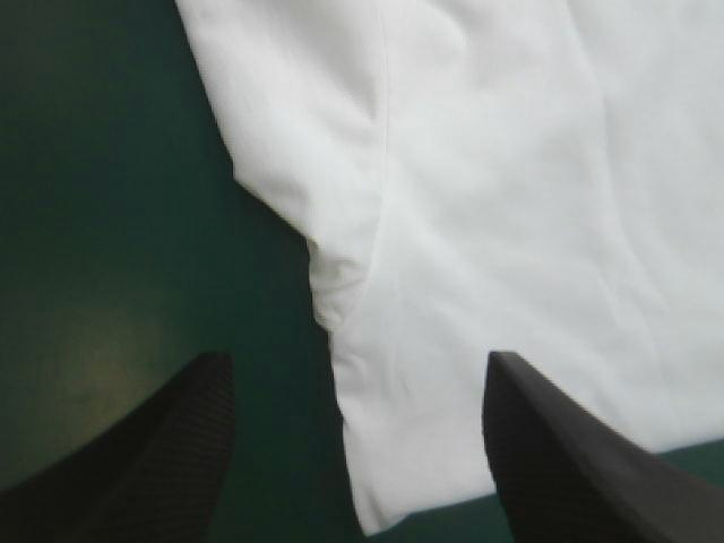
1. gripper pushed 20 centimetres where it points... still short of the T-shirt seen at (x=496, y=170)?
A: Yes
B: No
B
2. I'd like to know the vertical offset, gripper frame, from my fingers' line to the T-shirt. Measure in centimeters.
Up by 1.8 centimetres
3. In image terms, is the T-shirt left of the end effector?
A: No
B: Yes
A
